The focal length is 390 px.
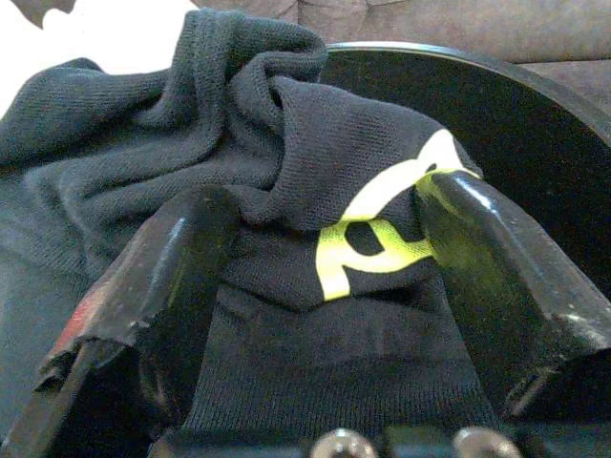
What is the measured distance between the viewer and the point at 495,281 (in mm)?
66

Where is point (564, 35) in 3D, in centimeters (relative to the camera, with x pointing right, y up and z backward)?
(48.1, 34.6, -71.3)

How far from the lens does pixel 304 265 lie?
4.22 inches

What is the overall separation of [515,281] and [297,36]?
0.083 m

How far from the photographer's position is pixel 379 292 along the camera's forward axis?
11.2cm

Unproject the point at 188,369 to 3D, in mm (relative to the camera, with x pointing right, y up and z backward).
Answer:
(-21, -27, -70)

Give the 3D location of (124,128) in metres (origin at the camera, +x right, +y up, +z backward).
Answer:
(-0.052, 0.027, -0.112)

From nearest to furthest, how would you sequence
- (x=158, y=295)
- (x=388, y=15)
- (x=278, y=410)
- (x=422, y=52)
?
(x=158, y=295) < (x=278, y=410) < (x=422, y=52) < (x=388, y=15)

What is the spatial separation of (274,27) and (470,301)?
0.083 m

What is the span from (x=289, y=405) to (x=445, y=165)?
0.076m

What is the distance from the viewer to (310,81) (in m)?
0.111

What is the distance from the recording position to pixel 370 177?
102mm

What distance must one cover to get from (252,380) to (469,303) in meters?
0.063

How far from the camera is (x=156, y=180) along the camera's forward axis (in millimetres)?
102

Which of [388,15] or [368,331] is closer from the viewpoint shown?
[368,331]

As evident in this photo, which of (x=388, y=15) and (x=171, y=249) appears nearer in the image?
(x=171, y=249)

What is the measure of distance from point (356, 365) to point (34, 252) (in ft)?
0.329

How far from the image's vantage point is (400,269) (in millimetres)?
105

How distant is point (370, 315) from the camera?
0.112 meters

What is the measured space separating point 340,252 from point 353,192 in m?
0.018

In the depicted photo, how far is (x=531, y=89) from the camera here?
199mm

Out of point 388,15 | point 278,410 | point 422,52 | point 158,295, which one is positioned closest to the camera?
point 158,295

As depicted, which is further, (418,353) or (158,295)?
(418,353)
